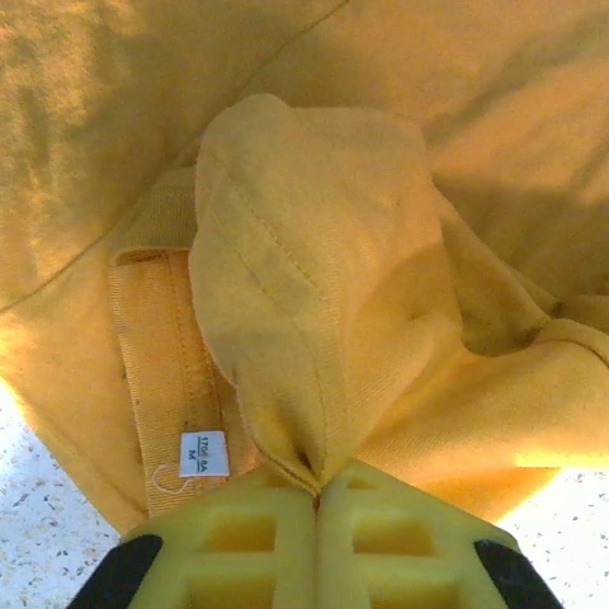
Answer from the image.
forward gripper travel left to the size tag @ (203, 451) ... 5.9 cm
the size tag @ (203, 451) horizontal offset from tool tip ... Left by 3.9 cm
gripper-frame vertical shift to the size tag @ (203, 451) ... Down by 4.8 cm
